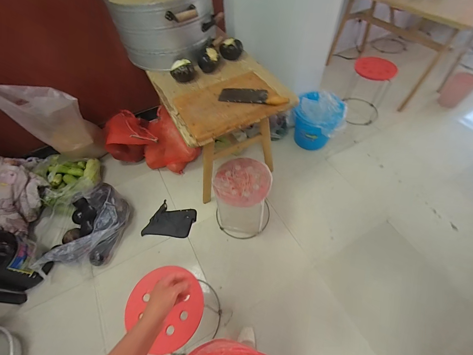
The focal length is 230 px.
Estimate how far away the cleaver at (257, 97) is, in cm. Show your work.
Opposite edges: (219, 94), (288, 99)
Physical size: about 33.3 cm
Size in pixels = sqrt((288 - 219)^2 + (99 - 94)^2) = 69 px
Depth = focal length * physical size / size in pixels = 230 * 33.3 / 69 = 111.0 cm
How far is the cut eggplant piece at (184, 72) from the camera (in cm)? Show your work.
Opposite edges: (169, 71), (195, 71)
Physical size: about 14.1 cm
Size in pixels = 195 - 169 = 26 px
Depth = focal length * physical size / size in pixels = 230 * 14.1 / 26 = 124.7 cm
